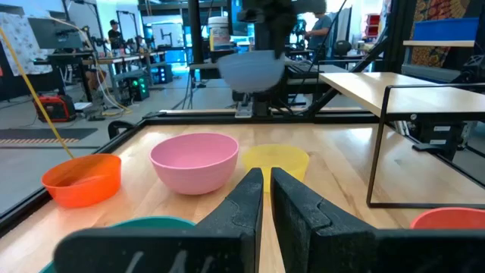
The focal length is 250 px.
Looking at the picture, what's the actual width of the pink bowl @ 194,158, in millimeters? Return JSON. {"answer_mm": 123}
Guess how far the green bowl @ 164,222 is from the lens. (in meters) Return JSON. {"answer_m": 0.250}
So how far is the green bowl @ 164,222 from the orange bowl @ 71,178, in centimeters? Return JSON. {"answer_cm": 29.8}
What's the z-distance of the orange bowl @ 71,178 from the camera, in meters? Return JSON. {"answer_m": 0.439}
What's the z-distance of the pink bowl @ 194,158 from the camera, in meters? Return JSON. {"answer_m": 0.474}
